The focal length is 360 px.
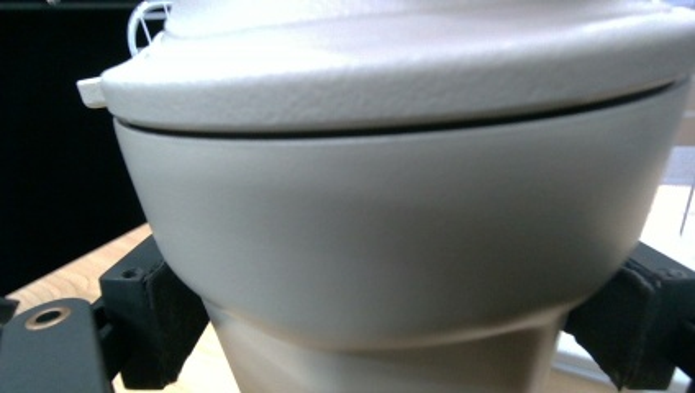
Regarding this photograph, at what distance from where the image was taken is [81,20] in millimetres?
923

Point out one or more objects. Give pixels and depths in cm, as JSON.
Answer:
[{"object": "cup", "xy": [394, 228], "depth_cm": 4.6}]

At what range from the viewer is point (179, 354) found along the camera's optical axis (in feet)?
0.250

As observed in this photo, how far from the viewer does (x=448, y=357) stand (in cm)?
5.8

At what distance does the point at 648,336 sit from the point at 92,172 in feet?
4.021

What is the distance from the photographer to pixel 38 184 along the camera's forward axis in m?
0.899

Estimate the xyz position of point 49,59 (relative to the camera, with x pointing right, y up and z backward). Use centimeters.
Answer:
(-73.5, 34.3, -87.7)

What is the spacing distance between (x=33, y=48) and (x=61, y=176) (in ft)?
1.032

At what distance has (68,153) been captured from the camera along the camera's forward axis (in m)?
0.944

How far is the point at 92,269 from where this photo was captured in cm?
43.5

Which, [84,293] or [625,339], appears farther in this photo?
[84,293]

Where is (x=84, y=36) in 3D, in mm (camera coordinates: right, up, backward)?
(-694, 427, -936)

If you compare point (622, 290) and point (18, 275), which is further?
point (18, 275)

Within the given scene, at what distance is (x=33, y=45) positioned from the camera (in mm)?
845

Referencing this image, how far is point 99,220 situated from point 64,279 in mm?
733

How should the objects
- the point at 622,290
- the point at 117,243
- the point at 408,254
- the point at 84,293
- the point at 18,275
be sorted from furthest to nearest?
the point at 18,275
the point at 117,243
the point at 84,293
the point at 622,290
the point at 408,254

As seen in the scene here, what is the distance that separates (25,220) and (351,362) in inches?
45.42

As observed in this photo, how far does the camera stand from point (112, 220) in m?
1.078
